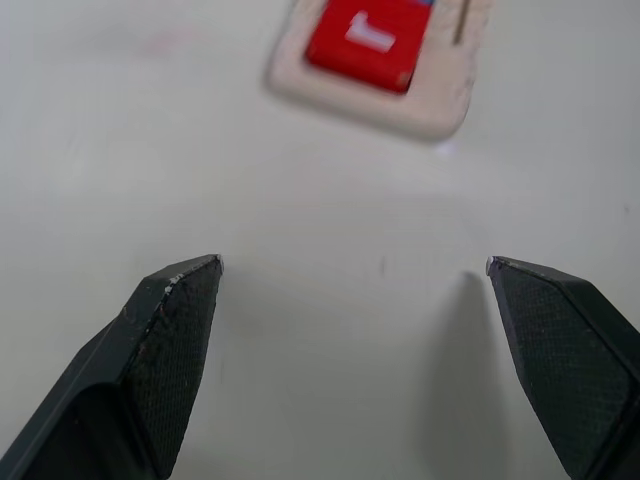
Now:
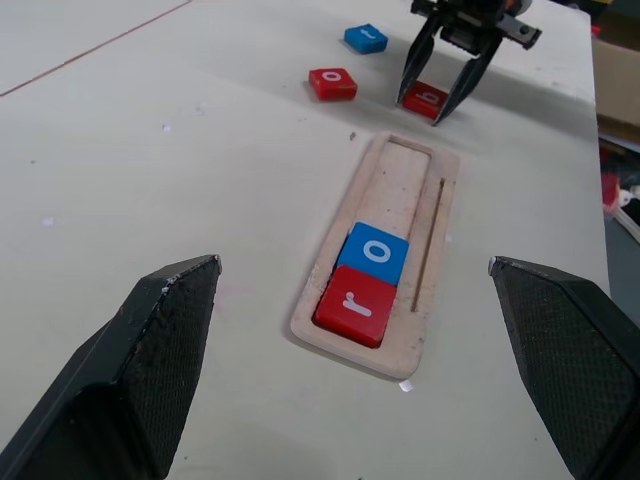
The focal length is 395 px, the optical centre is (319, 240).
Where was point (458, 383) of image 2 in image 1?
[522, 140]
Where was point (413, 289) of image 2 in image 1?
[456, 14]
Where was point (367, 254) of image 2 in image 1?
out of view
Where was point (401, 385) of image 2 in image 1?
[439, 146]
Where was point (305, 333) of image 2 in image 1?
[294, 82]
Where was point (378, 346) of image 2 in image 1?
[404, 94]
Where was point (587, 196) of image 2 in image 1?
out of view
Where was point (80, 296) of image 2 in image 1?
out of view
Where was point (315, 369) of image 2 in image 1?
[312, 131]
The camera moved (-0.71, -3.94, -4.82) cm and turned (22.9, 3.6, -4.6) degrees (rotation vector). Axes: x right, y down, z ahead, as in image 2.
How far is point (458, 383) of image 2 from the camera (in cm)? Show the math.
Same point in image 1: (522, 140)
Lens distortion: small
Corrected for the turn = (522, 140) rotated by (-22.9, -3.6, 4.6) degrees = (490, 316)
Disparity in y = 316 - 383 = -67 px
Pixels from centre = 316 - 240 = 76 px
Depth = (focal length * move down - pixels from centre * move ahead) / disparity = (395 * (-3.94) - 76 * (-4.82)) / (-67) = (-1556.3 - (-366.32)) / (-67) = -1189.98 / (-67) = 17.8 cm
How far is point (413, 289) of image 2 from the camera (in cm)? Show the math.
Same point in image 1: (456, 14)
Lens distortion: small
Corrected for the turn = (456, 14) rotated by (-22.9, -3.6, 4.6) degrees = (423, 203)
Disparity in y = 203 - 289 = -86 px
Pixels from centre = 203 - 240 = -37 px
Depth = (focal length * move down - pixels from centre * move ahead) / disparity = (395 * (-3.94) - (-37) * (-4.82)) / (-86) = (-1556.3 - 178.34) / (-86) = -1734.64 / (-86) = 20.2 cm
